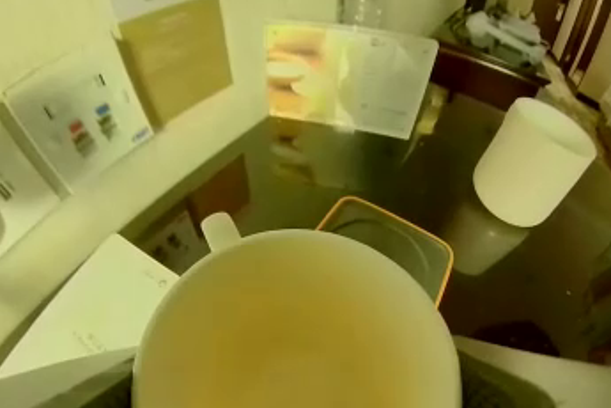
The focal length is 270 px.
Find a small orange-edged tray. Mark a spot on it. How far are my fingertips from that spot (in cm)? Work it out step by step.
Where the fingertips would meet: pixel (305, 335), depth: about 11.0 cm
Small orange-edged tray: pixel (422, 252), depth: about 17.9 cm
Ahead = object depth - fingertip depth = 17.9 - 11.0 = 6.9 cm
Right of the fingertips: about 8.9 cm
Down from the fingertips: about -2.4 cm
Straight-line distance = sqrt(ahead^2 + right^2 + down^2) = sqrt(6.9^2 + 8.9^2 + (-2.4)^2) = 11.5 cm
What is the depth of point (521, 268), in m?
0.184
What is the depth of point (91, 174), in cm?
18.5
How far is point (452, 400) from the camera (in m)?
0.063
